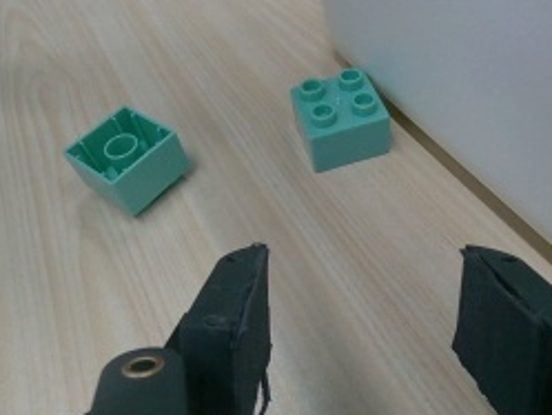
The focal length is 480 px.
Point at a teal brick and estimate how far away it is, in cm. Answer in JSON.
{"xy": [129, 160], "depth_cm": 18.0}
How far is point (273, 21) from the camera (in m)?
0.259
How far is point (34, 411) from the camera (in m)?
0.148
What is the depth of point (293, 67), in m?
0.234
